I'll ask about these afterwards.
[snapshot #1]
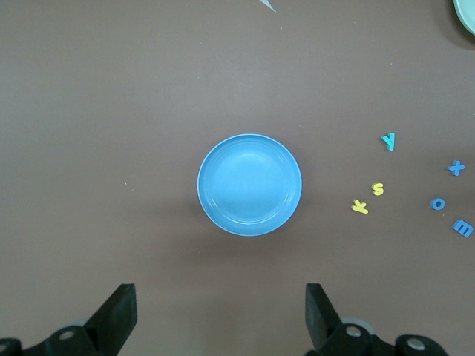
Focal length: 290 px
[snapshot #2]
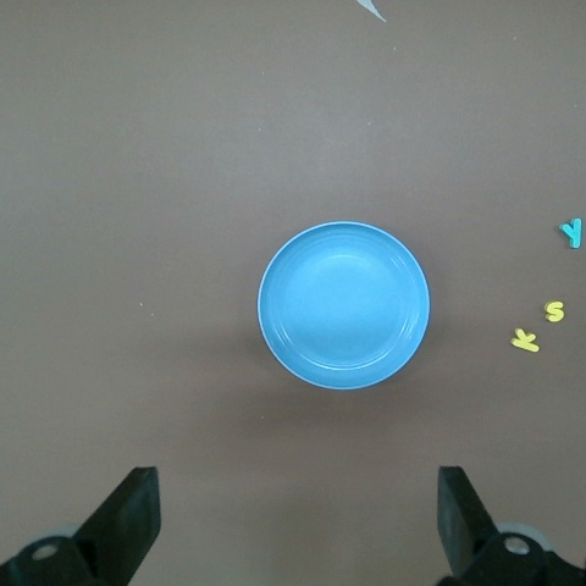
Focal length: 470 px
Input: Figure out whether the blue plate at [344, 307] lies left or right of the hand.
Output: Right, I think.
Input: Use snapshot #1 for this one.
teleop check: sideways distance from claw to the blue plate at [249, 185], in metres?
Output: It's 0.029 meters to the right.
